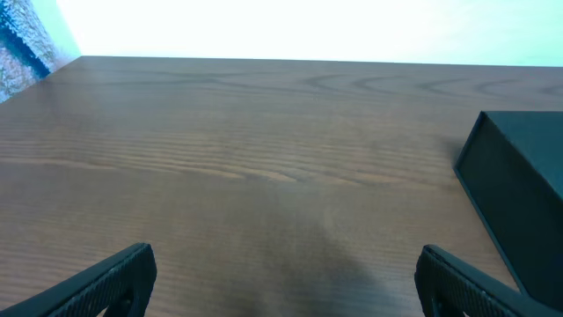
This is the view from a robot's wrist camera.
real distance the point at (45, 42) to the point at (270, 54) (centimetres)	46.2
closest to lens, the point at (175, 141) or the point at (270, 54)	point at (175, 141)
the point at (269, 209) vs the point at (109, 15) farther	point at (109, 15)
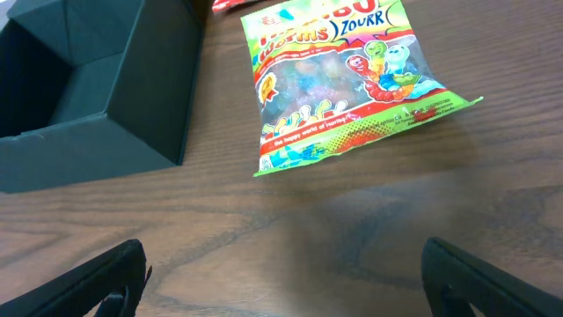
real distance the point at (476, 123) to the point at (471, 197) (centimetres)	5.1
